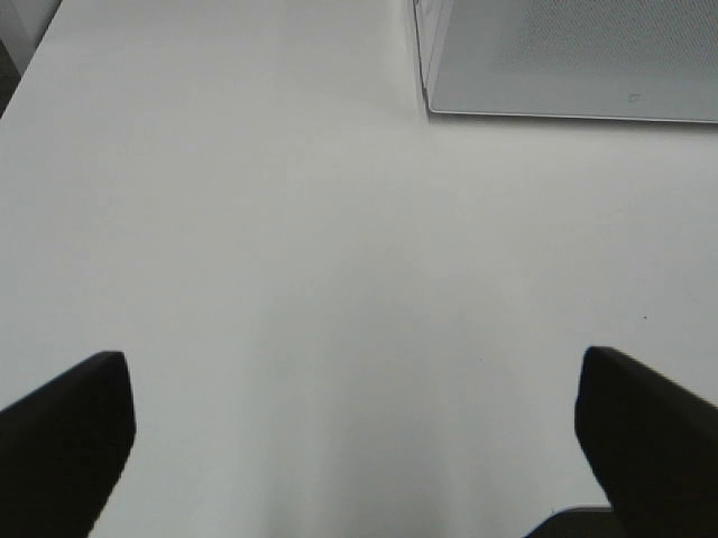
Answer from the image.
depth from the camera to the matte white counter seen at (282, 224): 16 inches
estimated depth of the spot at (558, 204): 17 inches
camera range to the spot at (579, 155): 18 inches
